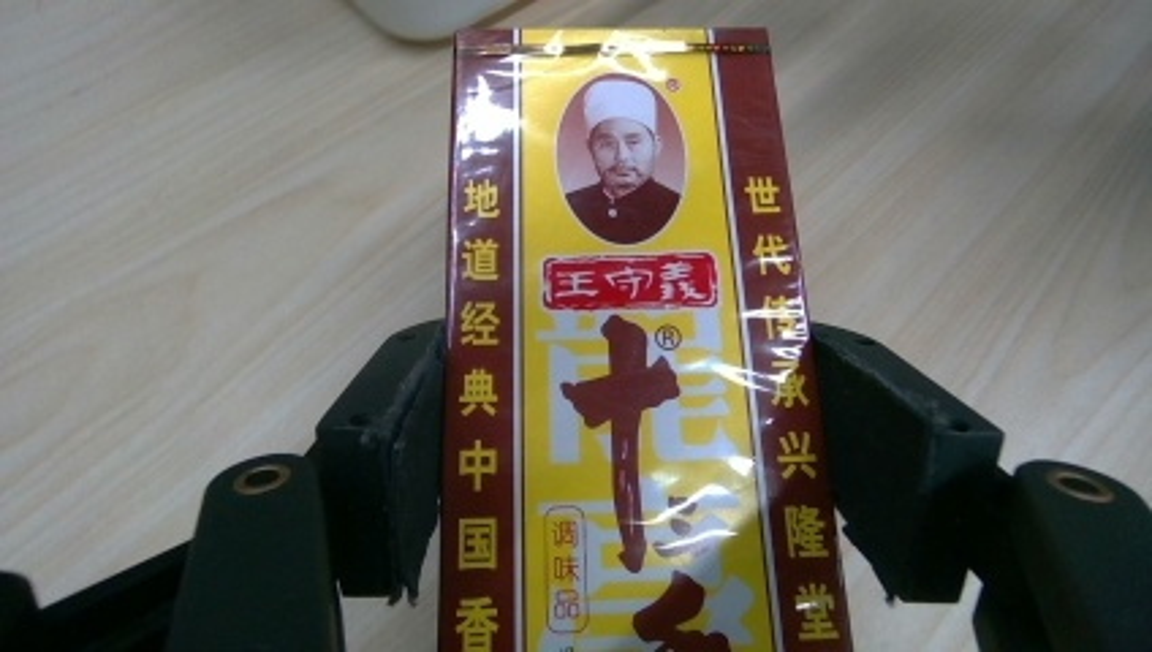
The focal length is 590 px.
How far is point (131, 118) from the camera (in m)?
0.190
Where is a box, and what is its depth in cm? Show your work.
Location: (637, 536)
Edge pixels: (449, 340), (808, 340)
Apparent size = 808 − 449 = 359 px
Actual size ≈ 5.0 cm
Depth = focal length × actual size ÷ apparent size = 590 × 5.0 ÷ 359 = 8.2 cm
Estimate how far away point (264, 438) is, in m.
0.145
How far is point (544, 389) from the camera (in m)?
0.080
